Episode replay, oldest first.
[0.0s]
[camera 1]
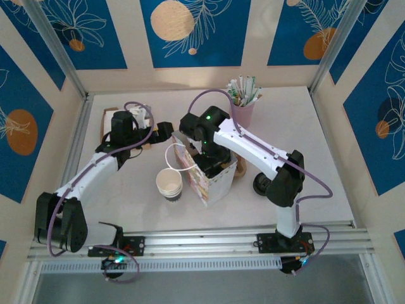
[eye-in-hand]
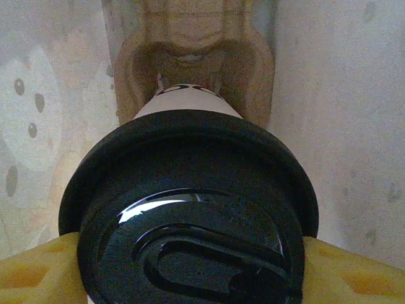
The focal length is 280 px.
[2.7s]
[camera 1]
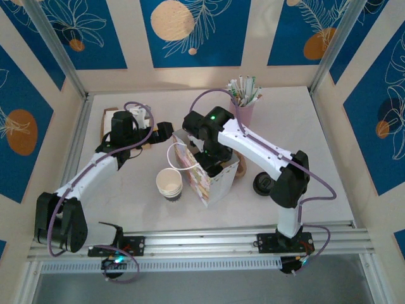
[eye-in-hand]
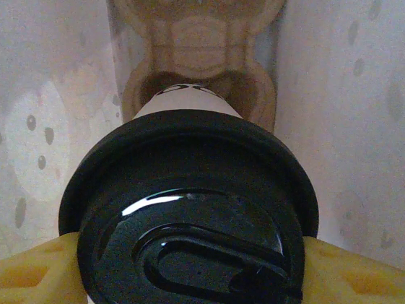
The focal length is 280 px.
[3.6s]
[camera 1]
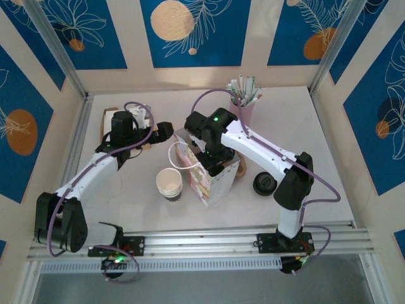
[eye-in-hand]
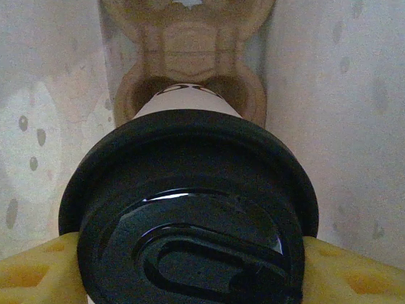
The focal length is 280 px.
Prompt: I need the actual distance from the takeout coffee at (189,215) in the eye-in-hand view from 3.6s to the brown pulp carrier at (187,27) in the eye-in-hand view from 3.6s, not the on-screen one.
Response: 7.2 in

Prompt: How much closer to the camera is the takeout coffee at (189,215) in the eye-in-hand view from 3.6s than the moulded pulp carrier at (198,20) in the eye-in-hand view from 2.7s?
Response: 5.4 in

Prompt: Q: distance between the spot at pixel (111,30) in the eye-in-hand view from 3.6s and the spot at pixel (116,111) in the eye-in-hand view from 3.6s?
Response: 2.6 in

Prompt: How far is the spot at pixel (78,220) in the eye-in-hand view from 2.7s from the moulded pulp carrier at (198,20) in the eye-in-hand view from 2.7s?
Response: 6.9 in

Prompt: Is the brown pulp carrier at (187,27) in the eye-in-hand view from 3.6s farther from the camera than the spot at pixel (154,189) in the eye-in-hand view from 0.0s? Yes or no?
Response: yes

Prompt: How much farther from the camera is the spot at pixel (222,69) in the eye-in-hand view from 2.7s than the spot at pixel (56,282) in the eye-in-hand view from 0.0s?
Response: 6.4 in

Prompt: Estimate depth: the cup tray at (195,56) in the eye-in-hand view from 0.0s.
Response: 9.0 in

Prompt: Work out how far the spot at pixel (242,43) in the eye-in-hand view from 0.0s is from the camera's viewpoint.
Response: 8.8 in

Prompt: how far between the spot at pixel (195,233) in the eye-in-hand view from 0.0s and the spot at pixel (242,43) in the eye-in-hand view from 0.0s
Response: 7.2 in

